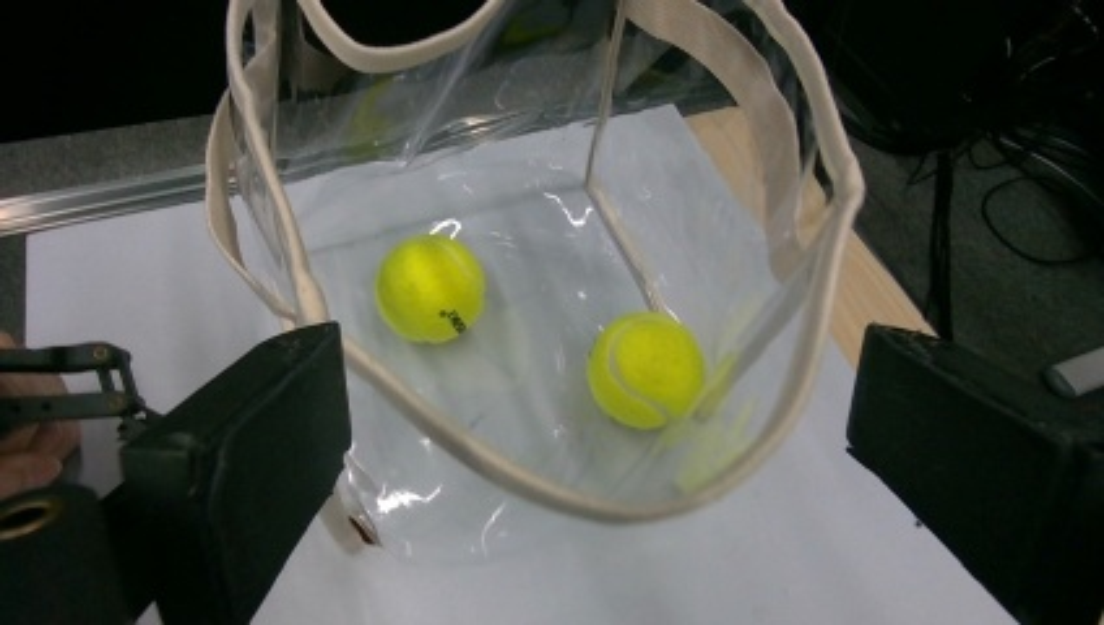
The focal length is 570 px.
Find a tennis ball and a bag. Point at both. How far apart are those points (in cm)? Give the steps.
Tennis ball: at (647, 365), depth ≈ 30.3 cm
Bag: at (535, 128), depth ≈ 46.6 cm
Offset in the image plane ≈ 19.1 cm
Depth offset = 46.6 - 30.3 = 16.3 cm
Total distance = √(offset in the image plane² + depth offset²) = √(19.1² + 16.3²) = 25.1 cm
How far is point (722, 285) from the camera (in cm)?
41.7
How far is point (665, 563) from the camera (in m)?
0.317
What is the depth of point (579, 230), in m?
0.429
